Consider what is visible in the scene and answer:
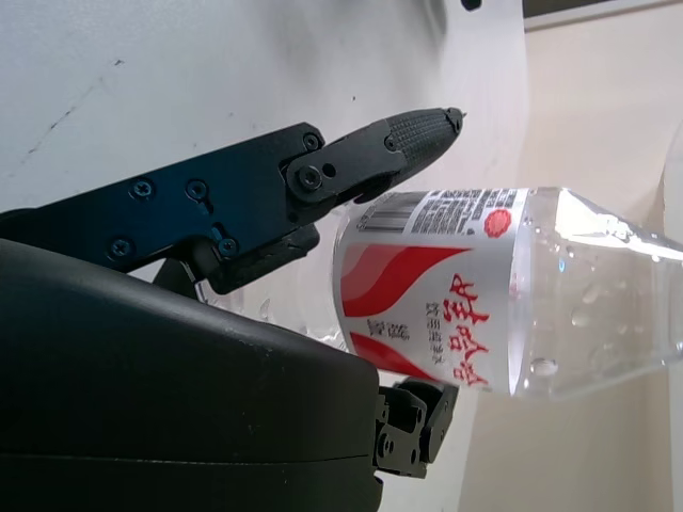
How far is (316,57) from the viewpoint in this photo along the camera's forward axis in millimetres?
209

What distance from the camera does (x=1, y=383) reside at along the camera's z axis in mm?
45

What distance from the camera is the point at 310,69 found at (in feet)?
0.674

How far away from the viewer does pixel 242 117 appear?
16.8 cm

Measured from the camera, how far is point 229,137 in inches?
6.40

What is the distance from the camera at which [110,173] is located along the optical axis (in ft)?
0.403

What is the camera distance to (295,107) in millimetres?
197

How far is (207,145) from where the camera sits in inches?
6.02
